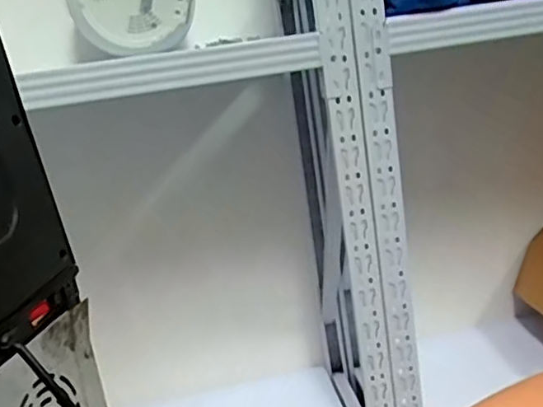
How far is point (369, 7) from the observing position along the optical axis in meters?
0.893

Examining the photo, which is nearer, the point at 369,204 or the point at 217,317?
the point at 369,204

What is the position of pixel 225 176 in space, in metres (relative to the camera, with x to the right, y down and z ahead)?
(-0.104, -0.061, 1.313)

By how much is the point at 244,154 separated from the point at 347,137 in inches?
15.53

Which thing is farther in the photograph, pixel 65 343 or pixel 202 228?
pixel 202 228

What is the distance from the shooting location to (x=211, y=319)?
143.1cm

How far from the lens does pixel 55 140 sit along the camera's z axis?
1.266 metres

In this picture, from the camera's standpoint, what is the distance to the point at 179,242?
1372 mm

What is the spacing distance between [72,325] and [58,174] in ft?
2.765

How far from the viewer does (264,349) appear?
1.468m

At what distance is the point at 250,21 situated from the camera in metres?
1.322

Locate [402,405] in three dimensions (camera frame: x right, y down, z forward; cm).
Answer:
(23.8, 36.7, 102.5)

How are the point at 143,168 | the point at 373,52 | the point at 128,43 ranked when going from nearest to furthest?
1. the point at 373,52
2. the point at 128,43
3. the point at 143,168

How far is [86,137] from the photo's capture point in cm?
128.0

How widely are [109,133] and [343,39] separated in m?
0.612

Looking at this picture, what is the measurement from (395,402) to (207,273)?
571 millimetres

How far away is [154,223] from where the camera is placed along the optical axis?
1.355m

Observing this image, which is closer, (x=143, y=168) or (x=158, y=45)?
(x=158, y=45)

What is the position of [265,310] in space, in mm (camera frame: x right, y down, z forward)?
(-14, 268, 1444)

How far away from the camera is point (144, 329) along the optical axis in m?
1.392

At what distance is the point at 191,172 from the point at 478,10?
694 mm

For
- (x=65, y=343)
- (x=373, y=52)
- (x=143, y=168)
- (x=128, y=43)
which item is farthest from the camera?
(x=143, y=168)

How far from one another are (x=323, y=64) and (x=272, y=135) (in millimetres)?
372
